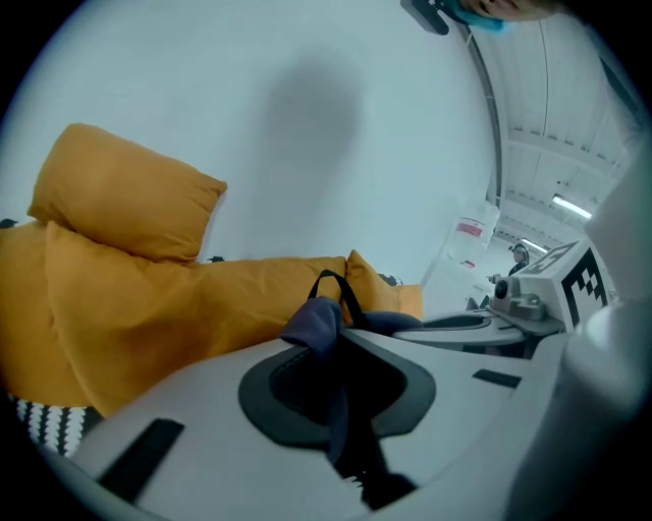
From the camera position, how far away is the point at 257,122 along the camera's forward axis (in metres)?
0.224

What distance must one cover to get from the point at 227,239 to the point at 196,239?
94mm

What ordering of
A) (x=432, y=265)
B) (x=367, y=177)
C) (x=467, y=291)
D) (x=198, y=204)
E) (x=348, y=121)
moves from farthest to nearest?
(x=432, y=265) > (x=467, y=291) > (x=367, y=177) > (x=348, y=121) > (x=198, y=204)

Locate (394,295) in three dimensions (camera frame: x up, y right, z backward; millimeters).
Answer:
(-98, 173, -371)

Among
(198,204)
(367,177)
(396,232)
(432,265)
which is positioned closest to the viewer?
(198,204)

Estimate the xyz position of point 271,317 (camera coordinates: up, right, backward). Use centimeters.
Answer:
(-8.0, -7.5, -19.0)

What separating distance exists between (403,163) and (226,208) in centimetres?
56.3

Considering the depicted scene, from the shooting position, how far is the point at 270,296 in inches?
7.97

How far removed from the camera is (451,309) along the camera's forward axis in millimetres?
809

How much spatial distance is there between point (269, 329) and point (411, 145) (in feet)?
2.258

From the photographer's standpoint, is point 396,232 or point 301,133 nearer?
point 301,133

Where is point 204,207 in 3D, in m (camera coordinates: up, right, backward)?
(0.082, -0.199, -0.202)

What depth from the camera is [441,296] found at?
878mm

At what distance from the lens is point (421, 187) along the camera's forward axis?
56.8 centimetres

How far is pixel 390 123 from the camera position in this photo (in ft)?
1.213

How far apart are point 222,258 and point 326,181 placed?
0.299 m

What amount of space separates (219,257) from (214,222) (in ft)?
0.249

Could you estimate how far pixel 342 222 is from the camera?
0.428 meters

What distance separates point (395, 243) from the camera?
0.611 m

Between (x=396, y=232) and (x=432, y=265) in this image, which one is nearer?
(x=396, y=232)

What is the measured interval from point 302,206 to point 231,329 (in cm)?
28.8

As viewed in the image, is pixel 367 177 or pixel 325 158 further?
pixel 367 177

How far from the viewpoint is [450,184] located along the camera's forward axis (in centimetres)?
71.6
